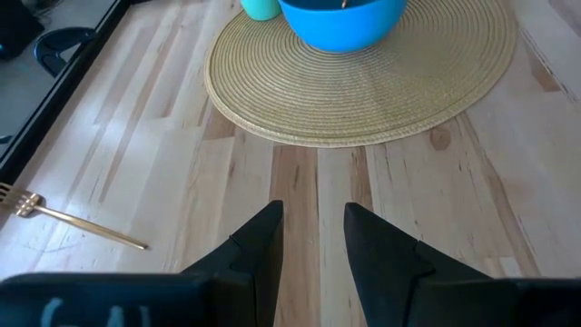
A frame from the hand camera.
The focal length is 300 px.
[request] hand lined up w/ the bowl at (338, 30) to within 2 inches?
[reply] no
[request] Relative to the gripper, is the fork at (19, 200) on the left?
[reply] yes
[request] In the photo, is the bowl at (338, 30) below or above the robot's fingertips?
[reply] The bowl at (338, 30) appears above the robot's fingertips in the photo.
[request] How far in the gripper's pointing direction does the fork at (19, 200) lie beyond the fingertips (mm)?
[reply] 200 millimeters or so.
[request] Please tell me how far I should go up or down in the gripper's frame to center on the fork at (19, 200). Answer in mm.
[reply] Go 93 millimeters down.
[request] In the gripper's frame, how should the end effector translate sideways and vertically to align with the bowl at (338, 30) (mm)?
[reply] Shift 36 millimeters right and 85 millimeters up.
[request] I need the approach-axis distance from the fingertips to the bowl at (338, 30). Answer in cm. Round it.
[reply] Estimated 24 centimeters.
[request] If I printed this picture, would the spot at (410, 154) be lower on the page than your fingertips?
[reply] No.
